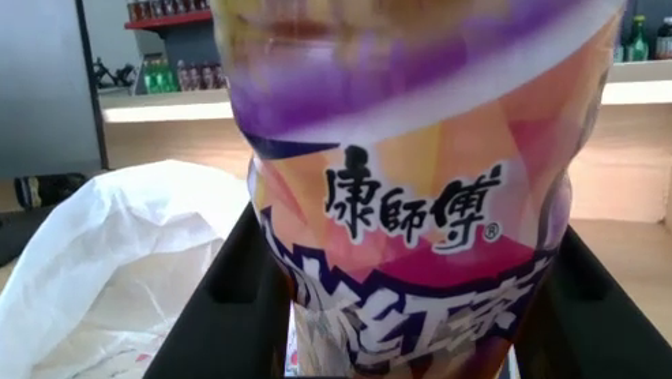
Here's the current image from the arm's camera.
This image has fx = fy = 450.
how far away is the spot at <165, 85> from the spot at <558, 207>
[A] 254.5 cm
[B] 168.2 cm
A
Not the pixel distance, the real one: how far is the spot at <207, 336> from the spot at <364, 162>?
[A] 2.9 cm
[B] 4.1 cm
B
Checking: how far is the spot at <2, 59> from my camera right now?
[A] 39.5 cm
[B] 63.2 cm
B
